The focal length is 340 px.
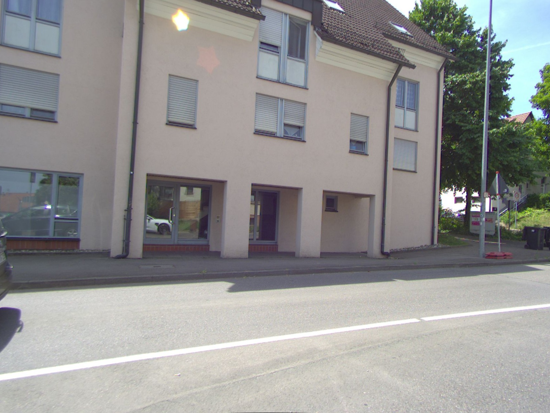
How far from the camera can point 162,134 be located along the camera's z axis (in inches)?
367

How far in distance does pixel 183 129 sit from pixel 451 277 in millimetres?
7834

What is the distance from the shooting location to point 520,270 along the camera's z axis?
929cm

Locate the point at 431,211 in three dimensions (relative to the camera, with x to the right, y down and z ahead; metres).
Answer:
(7.43, 0.24, 16.18)

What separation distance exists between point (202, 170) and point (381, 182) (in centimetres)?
670

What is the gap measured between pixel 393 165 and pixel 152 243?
10689 mm

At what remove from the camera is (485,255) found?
11.9 m

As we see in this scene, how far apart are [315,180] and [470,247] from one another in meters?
8.24

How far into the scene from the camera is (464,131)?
56.1 ft

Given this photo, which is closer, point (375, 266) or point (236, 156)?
point (375, 266)

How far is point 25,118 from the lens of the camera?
945cm

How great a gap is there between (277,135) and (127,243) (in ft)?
17.8

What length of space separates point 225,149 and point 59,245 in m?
5.56

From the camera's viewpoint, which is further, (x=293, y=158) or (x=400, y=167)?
(x=400, y=167)

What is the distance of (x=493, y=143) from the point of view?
17.0 m

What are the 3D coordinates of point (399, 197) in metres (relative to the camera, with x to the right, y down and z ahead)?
(5.62, -0.39, 15.31)

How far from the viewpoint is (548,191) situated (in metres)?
34.7

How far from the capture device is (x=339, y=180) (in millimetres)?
11845

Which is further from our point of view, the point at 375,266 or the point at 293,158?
the point at 293,158

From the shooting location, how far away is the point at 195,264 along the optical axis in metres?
7.84

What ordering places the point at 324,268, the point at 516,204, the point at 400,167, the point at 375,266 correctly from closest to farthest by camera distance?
1. the point at 324,268
2. the point at 375,266
3. the point at 400,167
4. the point at 516,204

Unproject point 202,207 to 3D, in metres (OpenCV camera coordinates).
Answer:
(-3.06, 0.05, 14.19)

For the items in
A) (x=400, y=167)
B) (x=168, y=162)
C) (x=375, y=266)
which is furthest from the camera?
(x=400, y=167)
